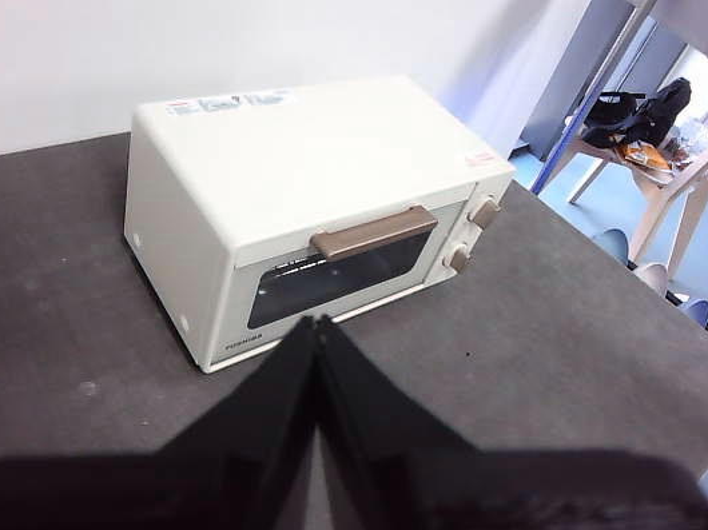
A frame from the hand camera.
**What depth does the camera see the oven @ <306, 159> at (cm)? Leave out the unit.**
57.3

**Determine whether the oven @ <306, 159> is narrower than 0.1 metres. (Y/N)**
N

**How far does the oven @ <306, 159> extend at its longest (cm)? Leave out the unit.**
39.5

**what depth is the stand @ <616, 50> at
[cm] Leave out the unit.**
119.7

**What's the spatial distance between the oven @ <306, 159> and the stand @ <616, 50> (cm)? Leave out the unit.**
90.7

